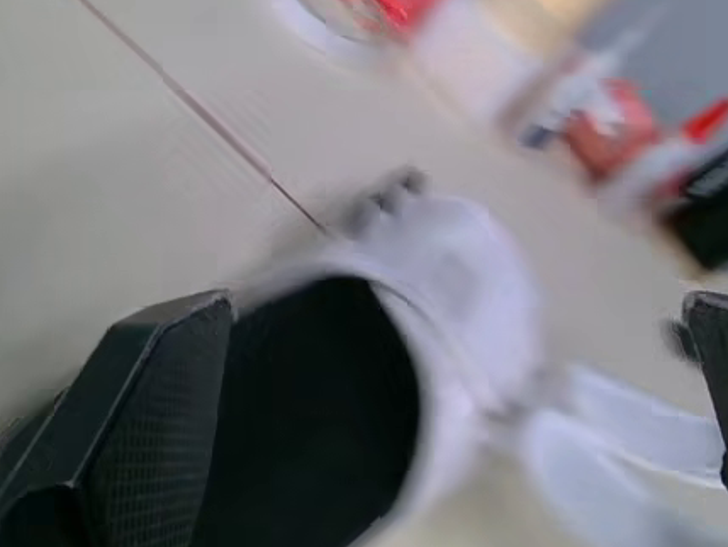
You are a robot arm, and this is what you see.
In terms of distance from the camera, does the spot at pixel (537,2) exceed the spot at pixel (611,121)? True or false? False
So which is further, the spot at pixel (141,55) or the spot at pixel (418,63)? spot at pixel (418,63)
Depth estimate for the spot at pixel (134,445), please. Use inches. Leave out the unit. 2.7
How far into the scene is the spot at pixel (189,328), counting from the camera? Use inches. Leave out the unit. 3.3
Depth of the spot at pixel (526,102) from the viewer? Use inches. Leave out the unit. 18.1
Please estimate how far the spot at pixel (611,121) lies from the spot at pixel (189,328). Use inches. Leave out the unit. 20.1
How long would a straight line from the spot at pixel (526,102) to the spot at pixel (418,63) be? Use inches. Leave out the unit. 3.5
